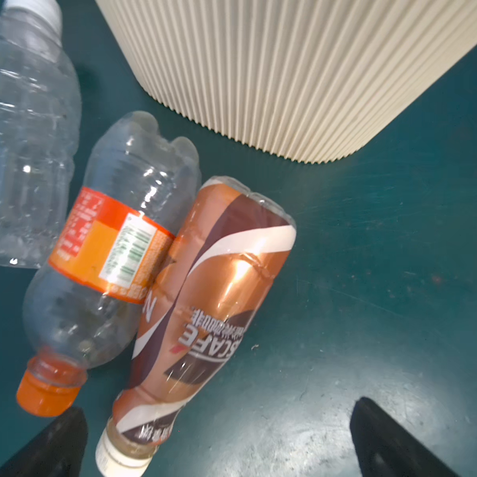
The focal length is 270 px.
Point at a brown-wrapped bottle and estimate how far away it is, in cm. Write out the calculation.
Position in the image: (208, 289)
Edge pixels: (141, 313), (230, 358)
Size in the image = √((230 − 141)² + (358 − 313)²) = 100 px
Actual size ≈ 4.9 cm
Depth = focal length × actual size / size in the image = 270 × 4.9 / 100 = 13.2 cm
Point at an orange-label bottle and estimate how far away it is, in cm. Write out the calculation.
Position in the image: (109, 247)
Edge pixels: (65, 225), (153, 269)
Size in the image = √((153 − 65)² + (269 − 225)²) = 98 px
Actual size ≈ 4.7 cm
Depth = focal length × actual size / size in the image = 270 × 4.7 / 98 = 12.9 cm
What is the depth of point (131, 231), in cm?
13.0
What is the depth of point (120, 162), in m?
0.129
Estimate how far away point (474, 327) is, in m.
0.172
